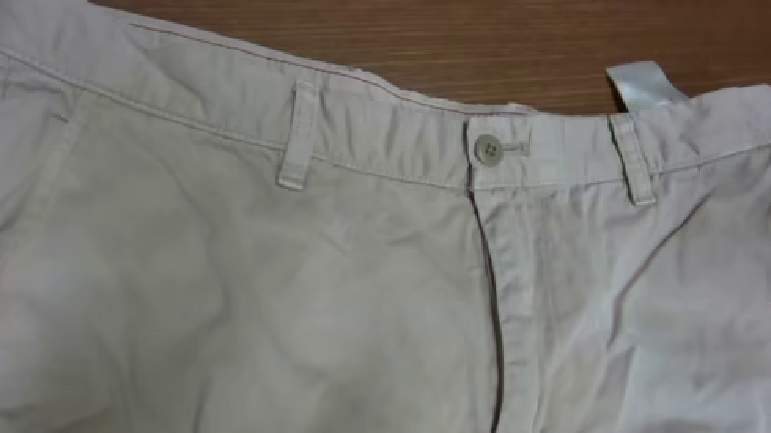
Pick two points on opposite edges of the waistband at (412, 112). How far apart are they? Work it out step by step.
Actual size ~ 38.9 cm
Opposite edges: (32, 65), (733, 152)
Size in the image = sqrt((733 - 32)**2 + (152 - 65)**2) = 706 px
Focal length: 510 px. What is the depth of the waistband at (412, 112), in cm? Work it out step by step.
Depth = focal length * actual size / size in the image = 510 * 38.9 / 706 = 28.1 cm
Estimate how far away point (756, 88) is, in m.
0.322
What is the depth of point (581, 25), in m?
0.315
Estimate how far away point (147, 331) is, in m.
0.229
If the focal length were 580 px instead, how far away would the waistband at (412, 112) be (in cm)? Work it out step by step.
Depth = focal length * actual size / size in the image = 580 * 38.9 / 706 = 32.0 cm
